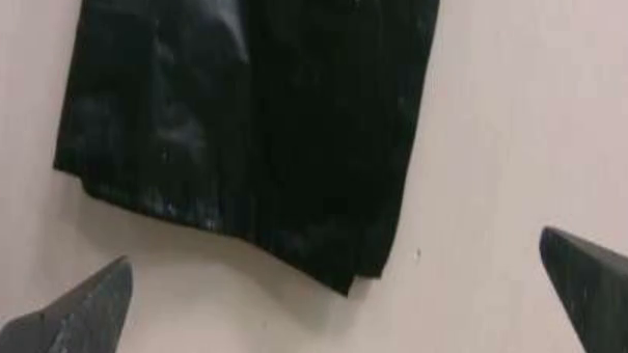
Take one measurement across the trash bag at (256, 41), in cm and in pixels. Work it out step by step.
Physical size ≈ 30.8 cm
Edges: (81, 11), (425, 70)
Size in the image = √((425 − 81)² + (70 − 11)²) = 349 px
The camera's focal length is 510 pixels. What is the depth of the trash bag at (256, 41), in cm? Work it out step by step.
Depth = focal length × physical size / size in the image = 510 × 30.8 / 349 = 45.0 cm
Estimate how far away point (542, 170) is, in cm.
46.8
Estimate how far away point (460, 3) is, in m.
0.46
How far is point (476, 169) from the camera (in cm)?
47.6
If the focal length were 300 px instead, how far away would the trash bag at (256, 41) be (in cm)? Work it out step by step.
Depth = focal length × physical size / size in the image = 300 × 30.8 / 349 = 26.5 cm
